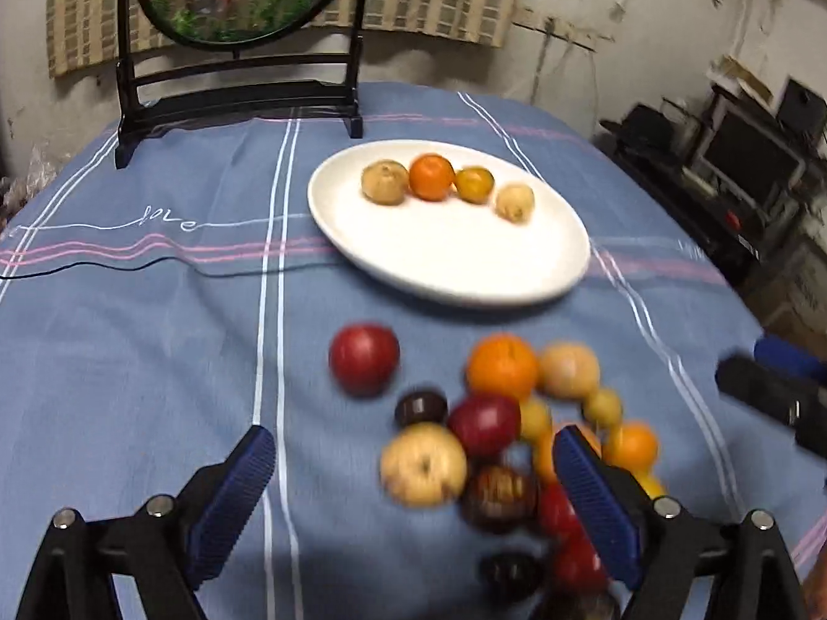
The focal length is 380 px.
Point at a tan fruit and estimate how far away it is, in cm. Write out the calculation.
Pixel: (385, 180)
Opposite edges: (361, 182), (408, 182)
Apparent size = 408 − 361 = 47 px
True size ≈ 4.3 cm
Distance from the camera = focal length × true size / apparent size = 380 × 4.3 / 47 = 34.8 cm
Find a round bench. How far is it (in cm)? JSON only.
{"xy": [102, 364], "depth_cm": 19.2}
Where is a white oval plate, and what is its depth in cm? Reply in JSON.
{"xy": [474, 265], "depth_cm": 30.8}
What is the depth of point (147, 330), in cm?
20.7
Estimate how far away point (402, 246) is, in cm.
31.0
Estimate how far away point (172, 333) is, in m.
0.207
